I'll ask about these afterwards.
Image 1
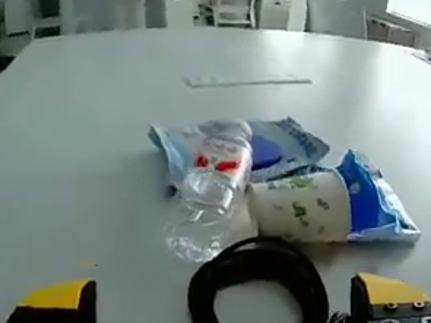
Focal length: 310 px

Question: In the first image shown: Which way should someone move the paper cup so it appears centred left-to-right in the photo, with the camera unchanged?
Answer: left

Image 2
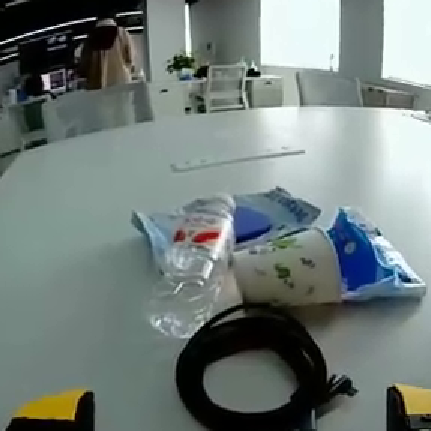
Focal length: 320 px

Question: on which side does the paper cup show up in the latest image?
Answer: right

